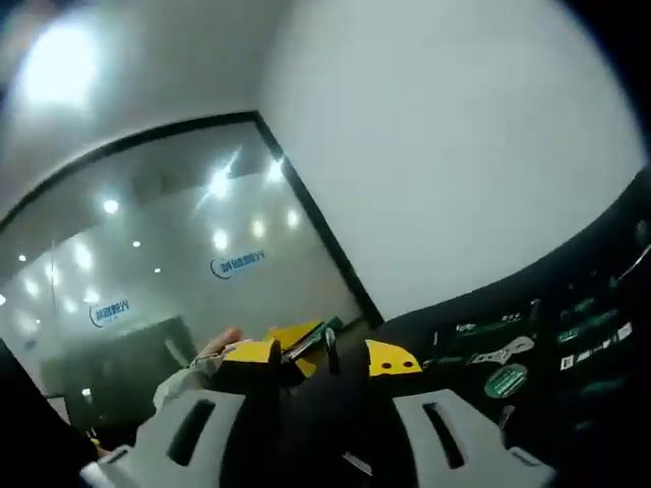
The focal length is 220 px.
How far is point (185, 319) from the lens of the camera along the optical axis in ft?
2.20

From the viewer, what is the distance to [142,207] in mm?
755

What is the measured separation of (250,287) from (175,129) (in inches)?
45.47

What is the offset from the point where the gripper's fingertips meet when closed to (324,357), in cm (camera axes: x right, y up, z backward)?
(-1.0, -4.9, -5.1)

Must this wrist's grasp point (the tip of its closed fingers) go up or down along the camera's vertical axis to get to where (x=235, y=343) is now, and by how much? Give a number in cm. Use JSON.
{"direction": "down", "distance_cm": 4.1}

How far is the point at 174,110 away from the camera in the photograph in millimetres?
928

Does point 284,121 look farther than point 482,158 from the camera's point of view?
Yes

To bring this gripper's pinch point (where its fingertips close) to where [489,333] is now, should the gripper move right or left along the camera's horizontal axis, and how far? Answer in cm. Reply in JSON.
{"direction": "right", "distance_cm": 25.2}

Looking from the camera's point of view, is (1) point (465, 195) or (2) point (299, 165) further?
(2) point (299, 165)

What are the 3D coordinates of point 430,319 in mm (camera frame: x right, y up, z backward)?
(323, -229, -562)

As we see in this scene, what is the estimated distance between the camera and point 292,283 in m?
0.91

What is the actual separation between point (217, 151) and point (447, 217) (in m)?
1.19

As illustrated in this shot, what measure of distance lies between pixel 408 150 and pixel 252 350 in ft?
2.21

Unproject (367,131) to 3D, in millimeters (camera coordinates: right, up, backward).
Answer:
(159, 400, -683)

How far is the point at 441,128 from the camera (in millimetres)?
469

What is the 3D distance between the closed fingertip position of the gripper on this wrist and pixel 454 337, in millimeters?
324

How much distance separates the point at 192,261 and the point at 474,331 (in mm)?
944

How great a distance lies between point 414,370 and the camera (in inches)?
2.78

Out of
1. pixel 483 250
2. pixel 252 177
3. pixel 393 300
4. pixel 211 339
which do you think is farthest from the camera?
pixel 252 177

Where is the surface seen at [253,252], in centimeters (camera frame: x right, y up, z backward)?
(-30.0, -3.9, -89.9)

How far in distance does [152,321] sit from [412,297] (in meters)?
1.03

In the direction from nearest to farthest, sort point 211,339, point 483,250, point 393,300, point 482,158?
1. point 482,158
2. point 483,250
3. point 211,339
4. point 393,300

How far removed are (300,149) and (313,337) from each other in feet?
3.40

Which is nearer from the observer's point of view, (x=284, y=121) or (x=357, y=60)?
(x=357, y=60)

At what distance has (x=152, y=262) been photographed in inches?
27.18

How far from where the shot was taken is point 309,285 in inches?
36.99

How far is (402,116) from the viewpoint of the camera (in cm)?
55.2
